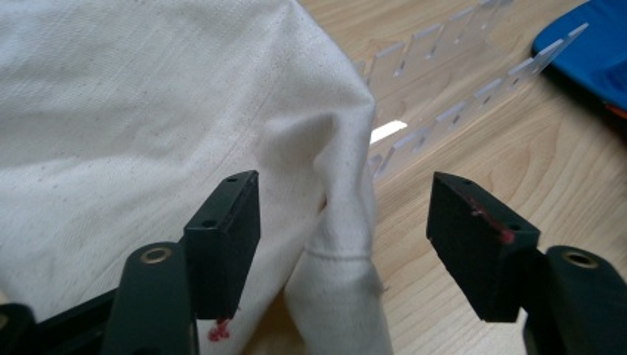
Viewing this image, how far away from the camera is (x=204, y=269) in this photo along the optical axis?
7.4cm

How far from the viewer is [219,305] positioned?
0.252ft

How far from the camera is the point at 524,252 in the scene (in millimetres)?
71

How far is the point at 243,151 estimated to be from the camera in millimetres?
229

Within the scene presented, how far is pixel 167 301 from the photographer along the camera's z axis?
0.056 m

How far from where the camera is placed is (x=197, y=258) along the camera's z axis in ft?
0.240

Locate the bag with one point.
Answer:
[340, 222]

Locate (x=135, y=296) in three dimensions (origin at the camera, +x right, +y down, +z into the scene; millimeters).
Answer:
(-32, 21, 57)

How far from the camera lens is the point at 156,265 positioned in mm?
65

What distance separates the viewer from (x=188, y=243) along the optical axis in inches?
2.85

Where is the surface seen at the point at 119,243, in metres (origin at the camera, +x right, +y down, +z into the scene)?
(-0.118, 0.040, 0.193)
